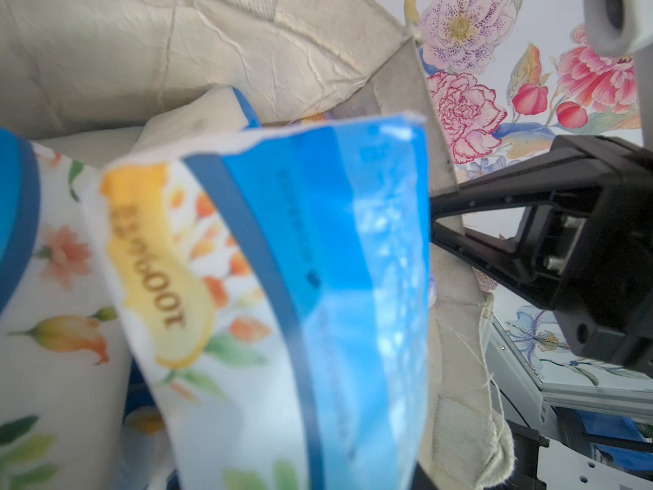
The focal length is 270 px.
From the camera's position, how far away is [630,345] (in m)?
0.115

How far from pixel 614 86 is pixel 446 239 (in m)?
0.402

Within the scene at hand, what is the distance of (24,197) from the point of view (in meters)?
0.068

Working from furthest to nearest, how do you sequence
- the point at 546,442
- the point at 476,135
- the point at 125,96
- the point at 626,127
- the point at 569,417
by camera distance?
the point at 569,417 > the point at 476,135 > the point at 626,127 > the point at 546,442 > the point at 125,96

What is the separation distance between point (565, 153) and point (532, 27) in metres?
0.355

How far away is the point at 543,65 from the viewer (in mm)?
385

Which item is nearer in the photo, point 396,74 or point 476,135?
point 396,74

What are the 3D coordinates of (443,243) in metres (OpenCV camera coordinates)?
(0.062, -0.001, 0.154)

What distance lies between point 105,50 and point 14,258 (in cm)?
10.7

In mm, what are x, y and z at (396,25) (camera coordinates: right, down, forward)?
(39, -117, 158)

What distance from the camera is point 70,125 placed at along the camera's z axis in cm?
14.0

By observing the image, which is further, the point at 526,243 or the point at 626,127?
the point at 626,127

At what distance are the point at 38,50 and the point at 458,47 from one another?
489 mm

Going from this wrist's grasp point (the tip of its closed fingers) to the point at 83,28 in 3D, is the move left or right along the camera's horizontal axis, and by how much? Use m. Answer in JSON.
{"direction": "left", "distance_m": 0.099}

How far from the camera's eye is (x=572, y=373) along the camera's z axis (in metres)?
0.626

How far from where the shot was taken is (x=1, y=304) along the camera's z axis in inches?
2.44

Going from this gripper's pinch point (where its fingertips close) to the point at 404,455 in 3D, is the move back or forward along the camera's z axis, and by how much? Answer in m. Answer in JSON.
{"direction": "back", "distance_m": 0.033}

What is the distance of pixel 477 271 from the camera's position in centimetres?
15.5

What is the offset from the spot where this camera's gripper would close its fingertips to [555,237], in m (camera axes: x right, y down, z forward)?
(0.106, -0.051, 0.031)

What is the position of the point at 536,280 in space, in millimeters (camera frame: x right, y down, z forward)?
(98, 15, 138)

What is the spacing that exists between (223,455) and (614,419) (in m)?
0.935

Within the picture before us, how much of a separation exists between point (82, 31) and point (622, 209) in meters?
0.231

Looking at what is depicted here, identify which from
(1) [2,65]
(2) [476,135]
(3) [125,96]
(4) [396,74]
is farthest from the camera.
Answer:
(2) [476,135]

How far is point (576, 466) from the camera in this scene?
1.071 ft

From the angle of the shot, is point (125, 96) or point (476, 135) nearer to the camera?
point (125, 96)

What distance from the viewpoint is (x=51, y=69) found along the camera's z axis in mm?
114

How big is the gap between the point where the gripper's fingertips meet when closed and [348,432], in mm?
39
